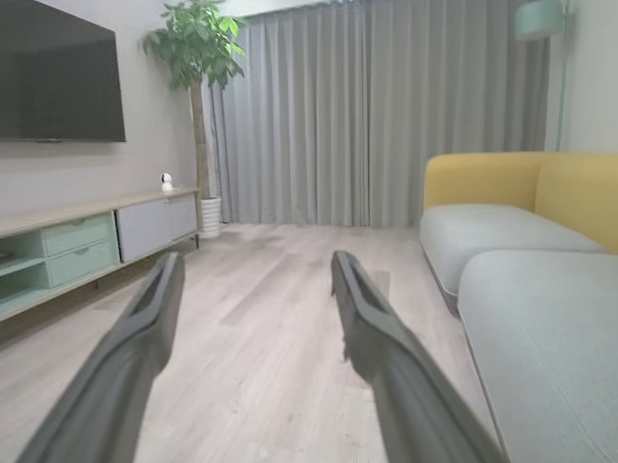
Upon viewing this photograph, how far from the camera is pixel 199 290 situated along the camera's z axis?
206.7 centimetres

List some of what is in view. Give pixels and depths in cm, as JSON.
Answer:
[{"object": "long low cabinet", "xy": [20, 247], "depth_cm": 156.5}, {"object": "dark TV", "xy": [11, 73], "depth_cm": 158.8}, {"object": "tall leafy plant", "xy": [194, 43], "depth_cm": 272.7}, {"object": "wood floor", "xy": [255, 309], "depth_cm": 181.9}]

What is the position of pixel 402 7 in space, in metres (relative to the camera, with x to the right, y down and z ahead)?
(0.799, -1.927, 3.299)

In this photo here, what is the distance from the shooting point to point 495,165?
2617 mm

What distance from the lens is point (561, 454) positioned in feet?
1.987

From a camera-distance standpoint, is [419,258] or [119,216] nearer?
[119,216]

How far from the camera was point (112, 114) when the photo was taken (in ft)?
7.441

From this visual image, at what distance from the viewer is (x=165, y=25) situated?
2917 mm

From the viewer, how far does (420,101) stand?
3444mm

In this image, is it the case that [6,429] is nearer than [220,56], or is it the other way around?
[6,429]

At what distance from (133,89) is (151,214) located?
1036 millimetres

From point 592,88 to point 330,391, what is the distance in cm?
260.6

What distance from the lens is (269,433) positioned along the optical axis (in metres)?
1.021

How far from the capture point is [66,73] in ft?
6.232

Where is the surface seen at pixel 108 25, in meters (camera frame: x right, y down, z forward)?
(-1.339, -1.397, 2.321)

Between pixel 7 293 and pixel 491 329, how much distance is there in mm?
1909

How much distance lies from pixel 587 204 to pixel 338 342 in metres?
1.330
